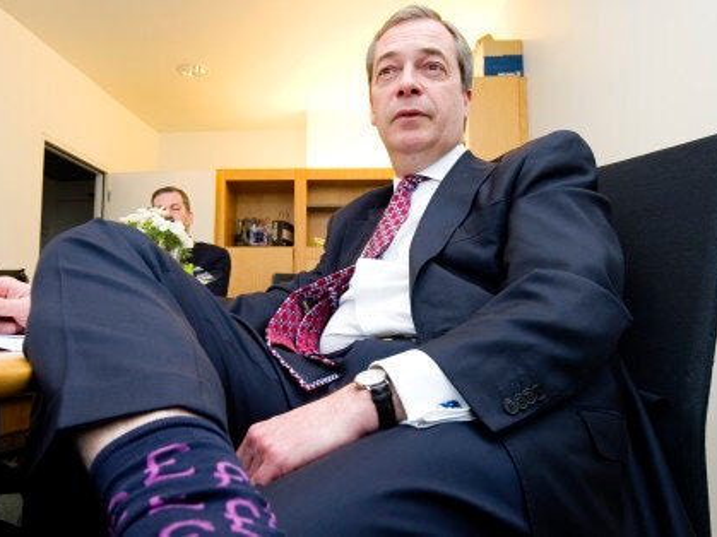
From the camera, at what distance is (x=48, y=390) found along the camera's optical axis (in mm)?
505

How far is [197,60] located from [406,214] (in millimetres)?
4171

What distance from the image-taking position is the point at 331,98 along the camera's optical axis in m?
5.42

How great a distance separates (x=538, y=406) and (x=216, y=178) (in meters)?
4.92

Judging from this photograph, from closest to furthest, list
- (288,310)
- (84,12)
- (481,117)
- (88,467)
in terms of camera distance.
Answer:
1. (88,467)
2. (288,310)
3. (481,117)
4. (84,12)

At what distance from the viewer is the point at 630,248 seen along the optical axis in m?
0.89

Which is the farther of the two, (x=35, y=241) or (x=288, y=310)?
(x=35, y=241)

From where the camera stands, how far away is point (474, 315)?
31.2 inches

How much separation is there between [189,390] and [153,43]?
15.1 ft

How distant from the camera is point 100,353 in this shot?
524mm

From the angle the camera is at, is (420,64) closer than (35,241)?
Yes

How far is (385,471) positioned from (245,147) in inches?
240

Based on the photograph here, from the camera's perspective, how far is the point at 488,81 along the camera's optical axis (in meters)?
3.11

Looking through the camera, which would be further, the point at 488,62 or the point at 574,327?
the point at 488,62

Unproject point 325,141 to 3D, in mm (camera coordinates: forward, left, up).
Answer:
(5651, 330, 1296)

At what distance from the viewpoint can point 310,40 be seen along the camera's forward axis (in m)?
4.35

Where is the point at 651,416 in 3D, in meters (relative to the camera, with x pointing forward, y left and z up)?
(0.73, -0.38, -0.19)

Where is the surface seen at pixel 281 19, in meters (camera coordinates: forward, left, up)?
(4.06, 0.56, 1.82)

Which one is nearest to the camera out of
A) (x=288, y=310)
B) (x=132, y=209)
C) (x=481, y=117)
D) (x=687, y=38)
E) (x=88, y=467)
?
(x=88, y=467)

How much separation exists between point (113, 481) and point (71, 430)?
0.19 ft

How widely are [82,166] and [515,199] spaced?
16.6 feet

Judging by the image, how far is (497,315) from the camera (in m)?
0.72

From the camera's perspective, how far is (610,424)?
2.16 ft
